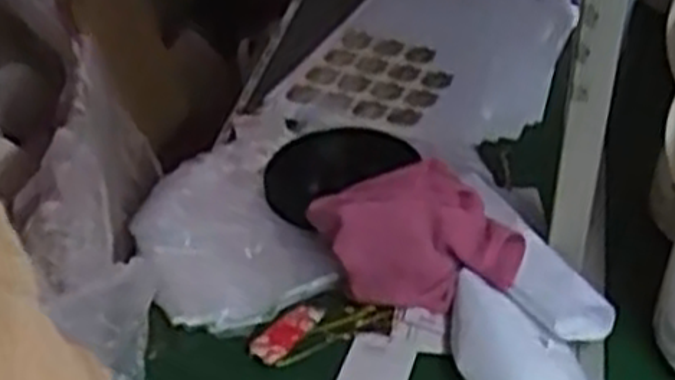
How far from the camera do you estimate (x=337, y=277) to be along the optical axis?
2.679 ft

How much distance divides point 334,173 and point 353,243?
5.23 inches

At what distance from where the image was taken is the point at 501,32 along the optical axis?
1.211 meters

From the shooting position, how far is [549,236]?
832mm

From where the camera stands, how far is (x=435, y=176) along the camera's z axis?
0.877m

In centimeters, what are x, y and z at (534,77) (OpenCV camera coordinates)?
(23.2, -13.3, 120.0)

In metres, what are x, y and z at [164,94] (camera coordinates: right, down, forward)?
(-0.191, -0.106, 1.172)

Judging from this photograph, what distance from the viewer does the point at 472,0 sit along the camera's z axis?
1.222 metres

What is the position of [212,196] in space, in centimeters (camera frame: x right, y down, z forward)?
(-10.9, 0.6, 91.1)

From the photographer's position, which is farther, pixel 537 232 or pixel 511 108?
pixel 511 108

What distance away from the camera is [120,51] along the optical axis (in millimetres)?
1177

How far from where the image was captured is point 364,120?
102.2cm

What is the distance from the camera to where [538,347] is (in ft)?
2.406

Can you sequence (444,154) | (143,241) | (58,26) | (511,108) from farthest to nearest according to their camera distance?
(511,108) → (58,26) → (444,154) → (143,241)

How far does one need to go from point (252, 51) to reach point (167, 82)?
0.772 m

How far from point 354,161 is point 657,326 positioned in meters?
0.316

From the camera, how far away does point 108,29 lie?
1.179 m

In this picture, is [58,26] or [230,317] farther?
[58,26]

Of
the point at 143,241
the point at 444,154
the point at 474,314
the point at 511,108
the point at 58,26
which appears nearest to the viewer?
the point at 474,314

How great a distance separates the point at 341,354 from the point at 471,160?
0.858 ft

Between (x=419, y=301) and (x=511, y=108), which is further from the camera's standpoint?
(x=511, y=108)

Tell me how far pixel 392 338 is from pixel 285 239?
5.22 inches

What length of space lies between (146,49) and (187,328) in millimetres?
485
